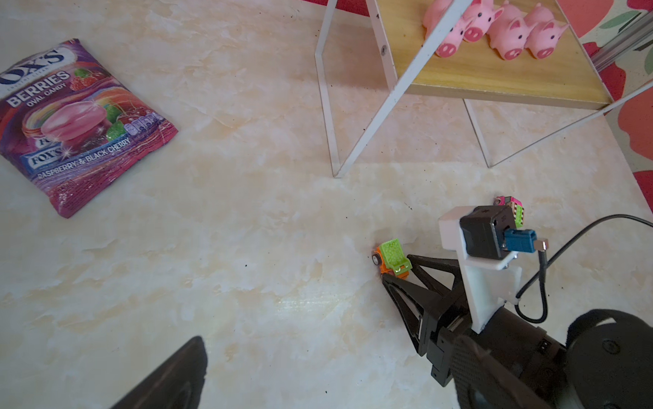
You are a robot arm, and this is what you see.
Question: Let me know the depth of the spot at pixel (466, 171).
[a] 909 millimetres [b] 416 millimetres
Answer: b

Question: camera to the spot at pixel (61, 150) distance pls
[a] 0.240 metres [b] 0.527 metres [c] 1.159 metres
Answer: a

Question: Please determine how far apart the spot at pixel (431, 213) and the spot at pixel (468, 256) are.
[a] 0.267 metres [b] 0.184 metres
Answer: b

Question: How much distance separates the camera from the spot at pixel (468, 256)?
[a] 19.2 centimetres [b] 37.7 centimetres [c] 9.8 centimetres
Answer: a

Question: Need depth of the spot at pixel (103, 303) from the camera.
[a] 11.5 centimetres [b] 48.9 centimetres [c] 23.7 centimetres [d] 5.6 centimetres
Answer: c

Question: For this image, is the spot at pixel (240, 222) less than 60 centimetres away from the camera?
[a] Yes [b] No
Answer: a

